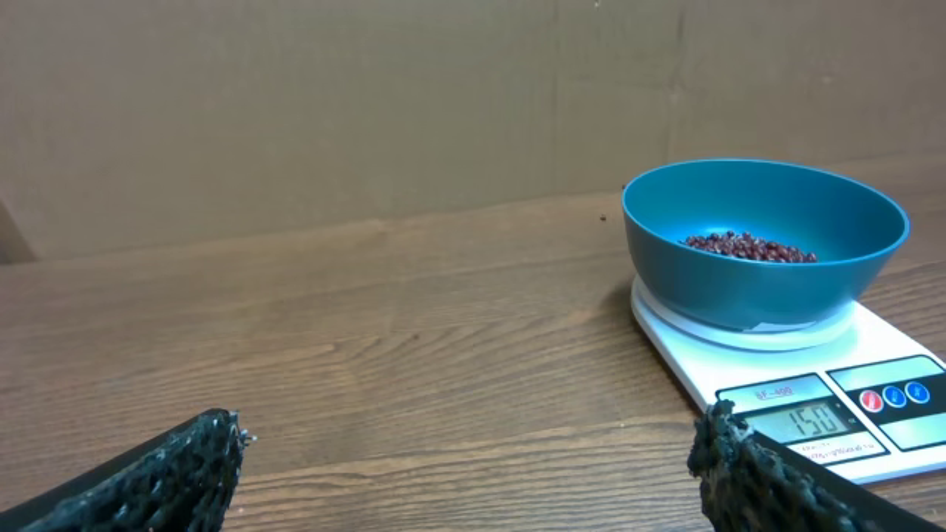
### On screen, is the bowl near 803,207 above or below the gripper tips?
above

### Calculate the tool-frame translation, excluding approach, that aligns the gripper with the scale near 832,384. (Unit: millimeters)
right: 216, down: 117

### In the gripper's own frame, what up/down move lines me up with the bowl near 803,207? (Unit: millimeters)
down: 47

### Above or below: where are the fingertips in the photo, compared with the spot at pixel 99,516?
above

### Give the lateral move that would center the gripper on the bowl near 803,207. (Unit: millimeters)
right: 252

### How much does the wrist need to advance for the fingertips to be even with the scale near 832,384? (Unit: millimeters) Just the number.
156

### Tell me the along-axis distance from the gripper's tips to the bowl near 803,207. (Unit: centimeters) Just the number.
27.8

